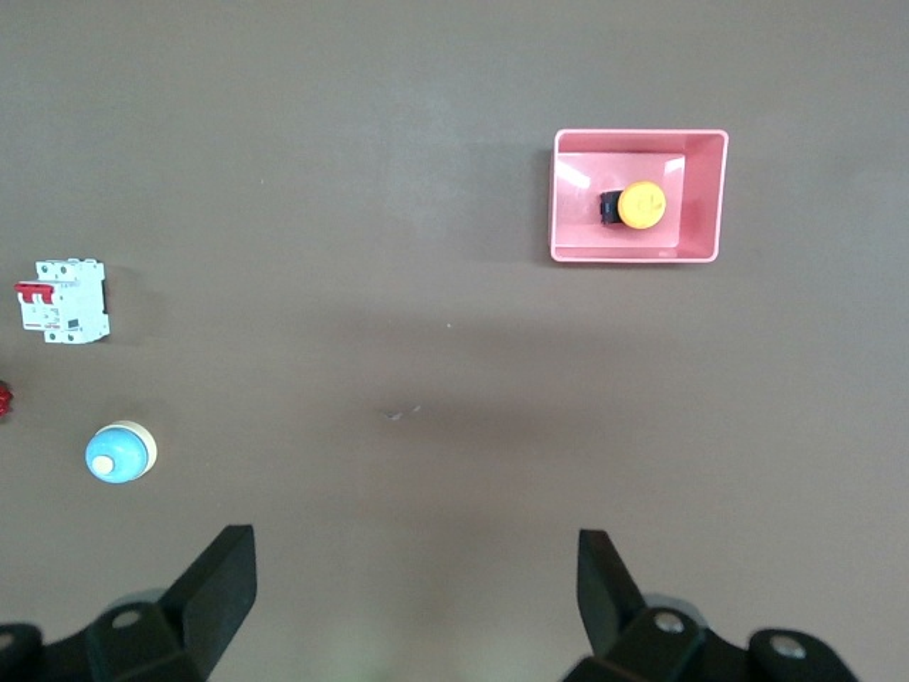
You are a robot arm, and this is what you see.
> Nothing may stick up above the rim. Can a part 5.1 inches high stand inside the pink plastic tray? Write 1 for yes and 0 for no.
0
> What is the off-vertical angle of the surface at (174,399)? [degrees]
90 degrees.
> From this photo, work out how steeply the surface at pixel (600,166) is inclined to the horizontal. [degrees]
1 degree.
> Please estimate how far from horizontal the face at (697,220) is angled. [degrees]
83 degrees.
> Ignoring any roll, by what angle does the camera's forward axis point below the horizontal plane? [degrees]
79 degrees.
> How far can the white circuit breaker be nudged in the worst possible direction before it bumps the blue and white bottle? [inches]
3.5 inches.
